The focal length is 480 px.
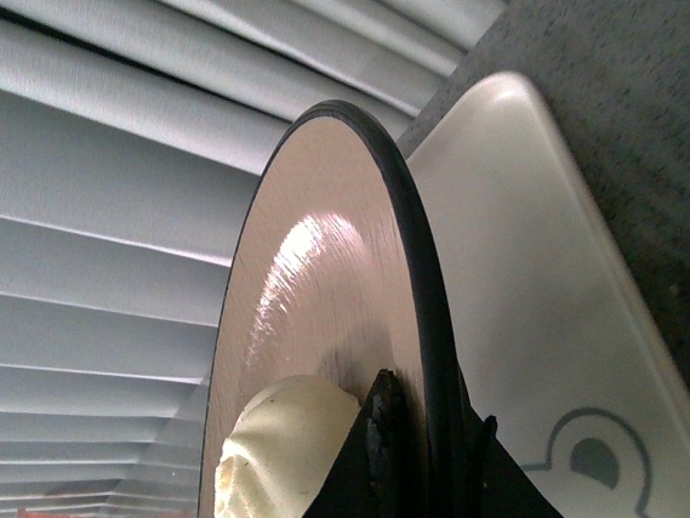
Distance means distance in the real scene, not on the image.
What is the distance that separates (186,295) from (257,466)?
14.92 inches

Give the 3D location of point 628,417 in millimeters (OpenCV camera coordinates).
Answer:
(84, 47, 138)

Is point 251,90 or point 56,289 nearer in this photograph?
point 251,90

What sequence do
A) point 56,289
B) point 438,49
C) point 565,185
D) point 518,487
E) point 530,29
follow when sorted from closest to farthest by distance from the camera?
point 518,487
point 565,185
point 530,29
point 438,49
point 56,289

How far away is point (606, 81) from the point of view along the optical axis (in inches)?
7.23

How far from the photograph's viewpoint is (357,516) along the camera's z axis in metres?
0.060

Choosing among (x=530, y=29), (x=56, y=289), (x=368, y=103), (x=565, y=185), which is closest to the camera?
(x=565, y=185)

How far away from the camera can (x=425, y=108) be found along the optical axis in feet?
0.979

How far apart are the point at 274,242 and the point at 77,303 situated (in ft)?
1.068

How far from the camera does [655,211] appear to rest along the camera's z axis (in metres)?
0.152

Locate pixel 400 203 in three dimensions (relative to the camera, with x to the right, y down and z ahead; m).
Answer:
(0.010, -0.010, 0.089)

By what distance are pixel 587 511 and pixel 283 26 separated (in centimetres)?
25.2

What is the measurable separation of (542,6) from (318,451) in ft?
0.732

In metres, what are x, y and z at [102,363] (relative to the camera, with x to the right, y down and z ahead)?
(-0.289, 0.125, 0.576)

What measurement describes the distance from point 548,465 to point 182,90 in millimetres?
263

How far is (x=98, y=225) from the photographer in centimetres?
35.5

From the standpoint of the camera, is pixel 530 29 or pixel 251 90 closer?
pixel 530 29

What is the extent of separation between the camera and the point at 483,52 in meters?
0.260

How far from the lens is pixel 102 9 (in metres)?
0.243

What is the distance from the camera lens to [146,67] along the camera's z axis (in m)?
0.279

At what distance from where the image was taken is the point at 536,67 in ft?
0.727

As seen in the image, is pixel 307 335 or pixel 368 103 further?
pixel 368 103

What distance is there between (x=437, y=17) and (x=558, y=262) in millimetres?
149
